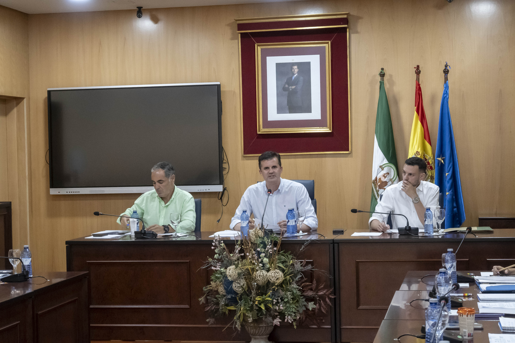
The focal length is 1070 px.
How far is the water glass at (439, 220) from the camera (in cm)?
798.0
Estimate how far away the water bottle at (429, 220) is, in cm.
801.5
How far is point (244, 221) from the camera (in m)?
8.219
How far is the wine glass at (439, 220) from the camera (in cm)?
798.0
